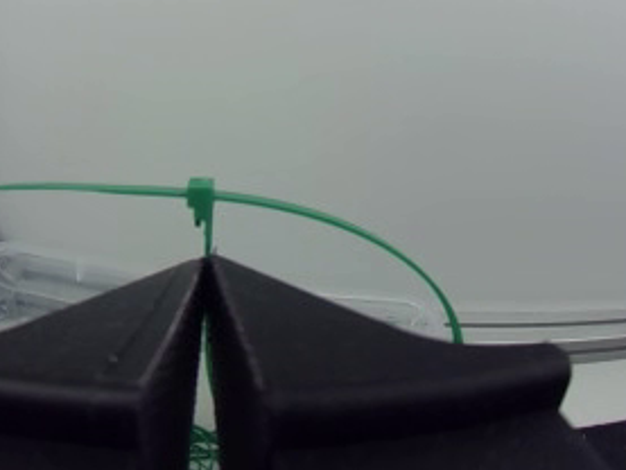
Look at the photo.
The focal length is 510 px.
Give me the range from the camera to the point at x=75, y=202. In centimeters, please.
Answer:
41.0 cm.
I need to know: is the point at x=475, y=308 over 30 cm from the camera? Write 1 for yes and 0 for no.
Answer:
1
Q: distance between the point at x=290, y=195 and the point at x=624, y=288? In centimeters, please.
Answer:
38.6 cm.
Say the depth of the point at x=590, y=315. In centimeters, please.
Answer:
49.1 cm.
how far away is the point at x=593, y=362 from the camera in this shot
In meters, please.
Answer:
0.485 m.
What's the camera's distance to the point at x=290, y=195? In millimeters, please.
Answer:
399 mm.
